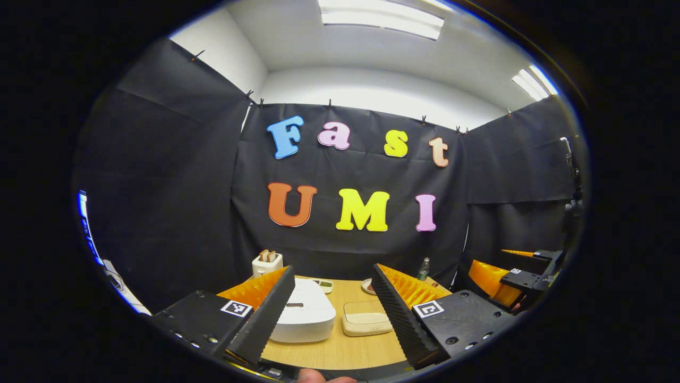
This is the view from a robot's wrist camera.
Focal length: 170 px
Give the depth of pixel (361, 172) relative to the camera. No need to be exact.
1.10 m
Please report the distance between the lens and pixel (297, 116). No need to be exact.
1.10 m
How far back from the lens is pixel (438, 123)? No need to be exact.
1.15 m
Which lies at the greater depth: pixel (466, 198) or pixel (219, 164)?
Pixel (466, 198)
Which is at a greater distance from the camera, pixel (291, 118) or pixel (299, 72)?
Pixel (299, 72)
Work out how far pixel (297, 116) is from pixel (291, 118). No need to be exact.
0.04 m
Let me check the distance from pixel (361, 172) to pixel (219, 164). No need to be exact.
0.91 m
